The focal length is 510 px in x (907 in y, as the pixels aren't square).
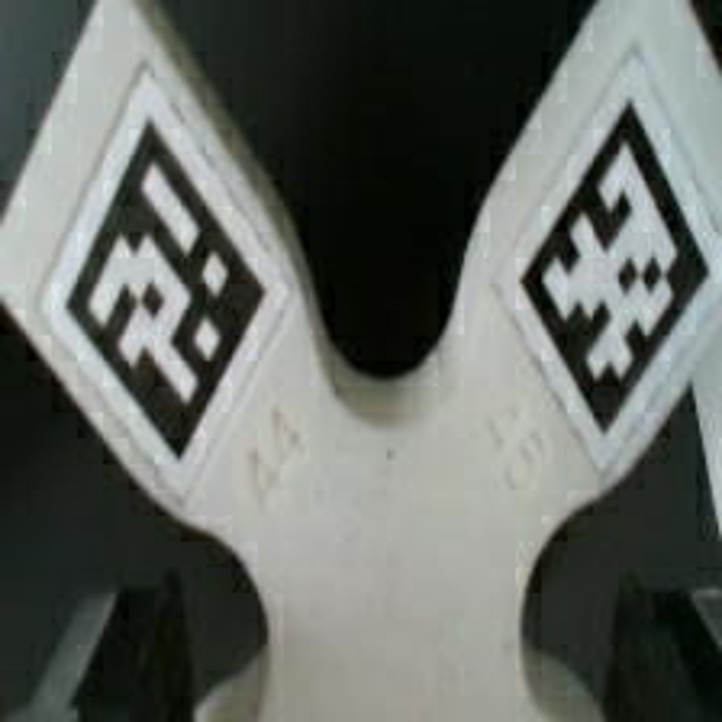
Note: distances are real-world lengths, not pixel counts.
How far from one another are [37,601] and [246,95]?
0.281 feet

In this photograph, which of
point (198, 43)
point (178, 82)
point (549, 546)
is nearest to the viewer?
point (178, 82)

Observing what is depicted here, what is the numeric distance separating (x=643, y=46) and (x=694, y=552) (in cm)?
9.1

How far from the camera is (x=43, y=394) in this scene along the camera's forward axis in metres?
0.11

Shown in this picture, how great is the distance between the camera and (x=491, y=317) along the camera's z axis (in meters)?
0.07

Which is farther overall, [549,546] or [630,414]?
[549,546]

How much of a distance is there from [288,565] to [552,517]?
0.04 meters

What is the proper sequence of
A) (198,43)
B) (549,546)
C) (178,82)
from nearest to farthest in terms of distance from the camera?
(178,82) < (198,43) < (549,546)

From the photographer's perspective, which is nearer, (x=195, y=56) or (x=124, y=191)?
(x=124, y=191)

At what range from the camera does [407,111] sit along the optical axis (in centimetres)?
10.7

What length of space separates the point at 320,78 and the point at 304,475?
52mm

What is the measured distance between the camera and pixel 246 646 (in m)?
0.13

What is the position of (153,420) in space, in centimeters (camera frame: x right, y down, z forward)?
(-3.1, 0.5, 7.3)

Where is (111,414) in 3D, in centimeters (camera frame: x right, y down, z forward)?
(-3.6, 0.5, 7.3)

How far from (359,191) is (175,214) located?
0.05m

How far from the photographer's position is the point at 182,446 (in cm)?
7.4

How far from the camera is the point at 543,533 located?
7.9 centimetres

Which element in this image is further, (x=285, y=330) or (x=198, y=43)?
(x=198, y=43)

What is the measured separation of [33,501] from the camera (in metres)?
0.12

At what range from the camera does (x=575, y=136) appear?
6.9cm

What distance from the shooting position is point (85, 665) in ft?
0.22

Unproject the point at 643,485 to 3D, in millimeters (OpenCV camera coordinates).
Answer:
(67, 18, 124)
